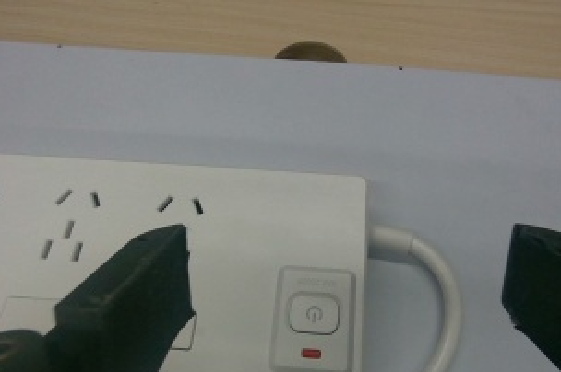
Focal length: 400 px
To grasp the power button at 314,308, the gripper must open about 1.7 cm.
